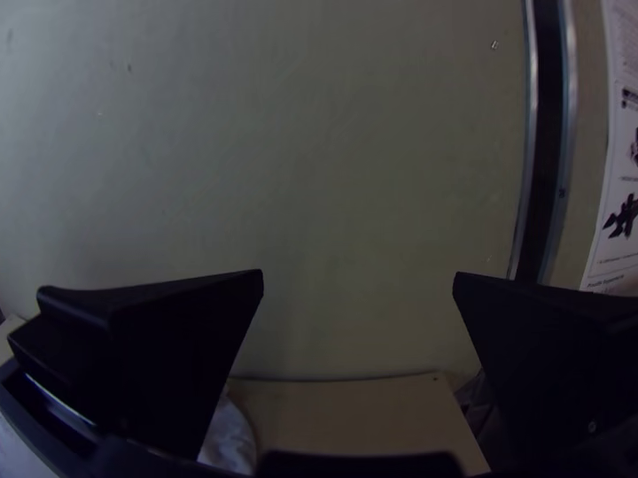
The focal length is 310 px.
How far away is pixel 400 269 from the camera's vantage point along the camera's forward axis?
474mm

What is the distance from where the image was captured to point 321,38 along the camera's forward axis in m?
0.36

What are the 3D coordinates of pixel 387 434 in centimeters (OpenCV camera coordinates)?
(9.6, 31.8, 40.8)

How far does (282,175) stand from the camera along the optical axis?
428mm

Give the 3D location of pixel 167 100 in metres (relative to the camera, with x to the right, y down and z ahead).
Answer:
(-0.241, -0.201, 0.391)

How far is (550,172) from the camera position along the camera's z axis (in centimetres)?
40.5

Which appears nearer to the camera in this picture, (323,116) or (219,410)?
(323,116)

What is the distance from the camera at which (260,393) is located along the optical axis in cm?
50.2

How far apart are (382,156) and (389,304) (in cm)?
24.4

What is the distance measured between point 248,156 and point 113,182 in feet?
0.85

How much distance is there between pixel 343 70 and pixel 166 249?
399mm

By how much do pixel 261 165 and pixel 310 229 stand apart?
0.390ft

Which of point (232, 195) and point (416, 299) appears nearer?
point (232, 195)

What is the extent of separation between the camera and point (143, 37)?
1.156 ft

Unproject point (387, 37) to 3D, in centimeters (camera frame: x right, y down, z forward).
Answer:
(9.1, -28.4, 35.4)

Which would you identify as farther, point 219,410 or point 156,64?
point 219,410

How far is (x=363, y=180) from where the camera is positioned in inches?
16.82

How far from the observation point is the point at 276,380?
1.797ft

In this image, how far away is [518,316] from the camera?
0.207 feet

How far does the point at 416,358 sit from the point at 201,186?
487mm

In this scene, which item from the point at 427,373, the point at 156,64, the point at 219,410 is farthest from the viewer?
the point at 427,373

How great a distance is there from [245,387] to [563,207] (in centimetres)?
66.8

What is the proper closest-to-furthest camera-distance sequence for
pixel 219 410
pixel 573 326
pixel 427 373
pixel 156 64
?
pixel 573 326 → pixel 156 64 → pixel 219 410 → pixel 427 373
